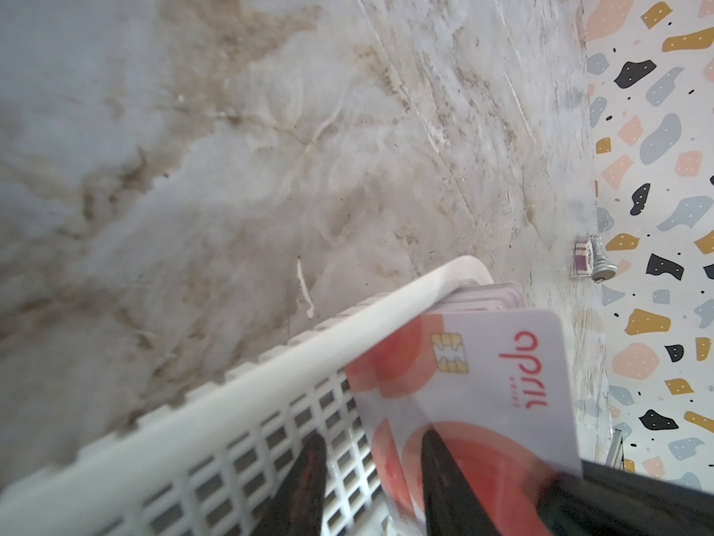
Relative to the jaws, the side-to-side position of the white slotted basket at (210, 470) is 4.1cm left.
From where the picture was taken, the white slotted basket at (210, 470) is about 7.6cm away.
